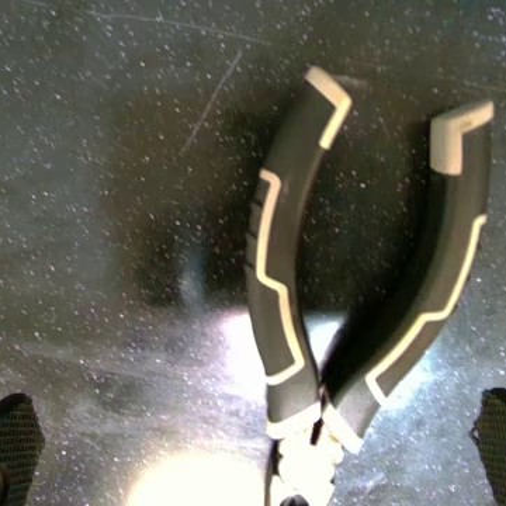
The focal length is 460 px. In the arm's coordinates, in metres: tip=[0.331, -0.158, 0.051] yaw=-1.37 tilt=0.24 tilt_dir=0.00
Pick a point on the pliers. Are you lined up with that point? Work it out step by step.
Pliers: at (323, 406)
Spot straight below the gripper: (250, 343)
Error right in the image ≈ 0.021 m
Error up in the image ≈ -0.012 m
Image right, in the arm's axes = (cos(yaw), sin(yaw)) = (cos(-1.37), sin(-1.37)) = (0.199, -0.980)
Image up, in the arm's axes = (-sin(yaw), cos(yaw)) = (0.980, 0.199)
Move = error right × image right + error up × image up = 0.021 × (0.199, -0.980) + (-0.012) × (0.980, 0.199) = (-0.008, -0.023) m
New position = tip + move = (0.331, -0.158) + (-0.008, -0.023) = (0.323, -0.181) m
Distance to move = √((-0.008)² + (-0.023)²) = 0.024 m
Lined up (within 0.02 m)? 0.024 ≥ 0.02, so no
